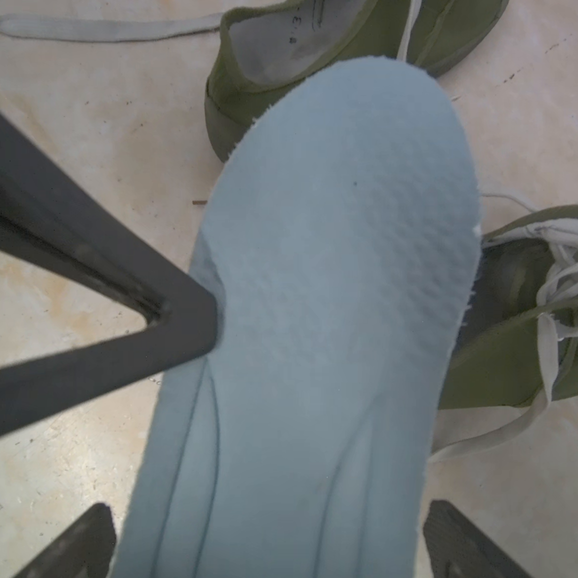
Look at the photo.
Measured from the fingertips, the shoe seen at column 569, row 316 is 17.9 centimetres away.
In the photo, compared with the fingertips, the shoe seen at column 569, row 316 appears higher.
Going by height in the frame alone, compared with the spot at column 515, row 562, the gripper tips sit higher.
